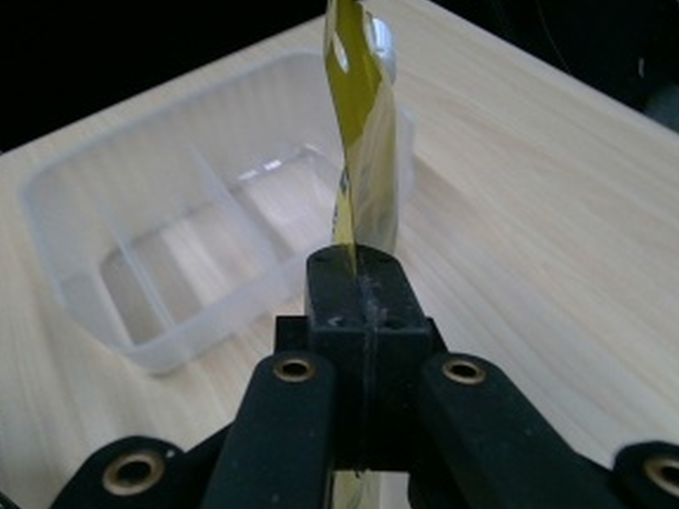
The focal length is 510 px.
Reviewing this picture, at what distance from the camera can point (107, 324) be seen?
13.14 inches

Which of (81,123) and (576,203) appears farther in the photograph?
(81,123)

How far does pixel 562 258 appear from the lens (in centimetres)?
36.7

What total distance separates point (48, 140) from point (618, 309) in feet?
1.69

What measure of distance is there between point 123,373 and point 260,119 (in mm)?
218

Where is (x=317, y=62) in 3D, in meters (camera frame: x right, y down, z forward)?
(-0.018, -0.146, 0.387)

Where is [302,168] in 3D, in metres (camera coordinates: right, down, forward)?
(-0.032, -0.074, 0.436)

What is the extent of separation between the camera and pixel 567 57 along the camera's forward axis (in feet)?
4.60

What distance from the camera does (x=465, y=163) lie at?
1.410 feet

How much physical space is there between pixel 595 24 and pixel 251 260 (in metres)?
1.29

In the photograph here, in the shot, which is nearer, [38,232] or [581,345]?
[38,232]

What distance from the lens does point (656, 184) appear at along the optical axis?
0.40 metres

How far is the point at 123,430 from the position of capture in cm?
30.6

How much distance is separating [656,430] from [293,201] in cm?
27.9

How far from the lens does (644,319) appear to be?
1.099ft

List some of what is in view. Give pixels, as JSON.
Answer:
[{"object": "clear plastic divided container", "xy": [187, 234]}, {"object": "pouch", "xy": [364, 140]}]

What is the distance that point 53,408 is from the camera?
12.44 inches

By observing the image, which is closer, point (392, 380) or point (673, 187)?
point (392, 380)
